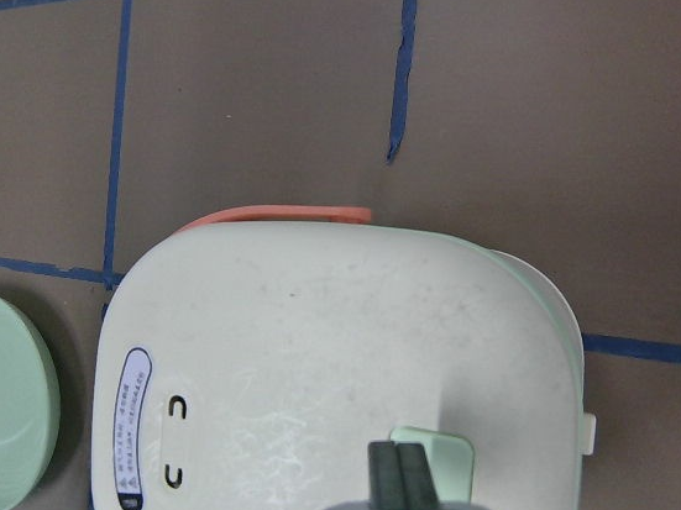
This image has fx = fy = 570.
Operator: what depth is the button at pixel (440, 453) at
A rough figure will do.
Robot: Estimated at 0.17 metres.
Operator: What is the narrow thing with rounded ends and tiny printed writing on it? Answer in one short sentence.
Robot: It is a printed label on the white lid.
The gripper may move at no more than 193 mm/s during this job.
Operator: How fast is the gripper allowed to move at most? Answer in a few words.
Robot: 193 mm/s
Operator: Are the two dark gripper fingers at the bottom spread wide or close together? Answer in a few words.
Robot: Close together
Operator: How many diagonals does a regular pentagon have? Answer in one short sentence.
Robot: A regular pentagon has five diagonals.
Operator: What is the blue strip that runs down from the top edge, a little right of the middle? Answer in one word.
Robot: Tape
